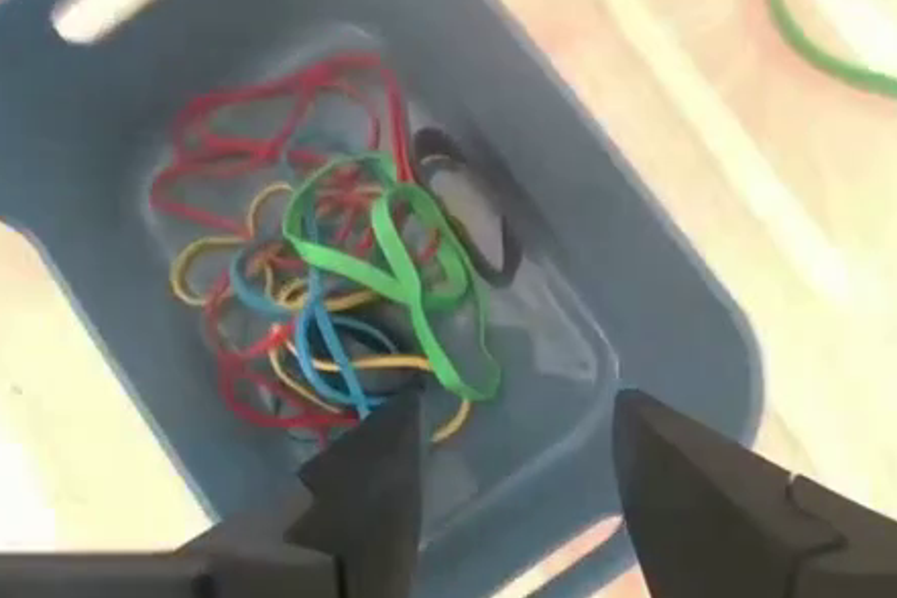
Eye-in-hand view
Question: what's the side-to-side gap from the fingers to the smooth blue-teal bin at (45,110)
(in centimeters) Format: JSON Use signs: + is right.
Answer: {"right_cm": -12.8}

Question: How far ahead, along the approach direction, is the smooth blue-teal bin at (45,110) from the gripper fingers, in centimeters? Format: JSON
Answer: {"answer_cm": 10.7}

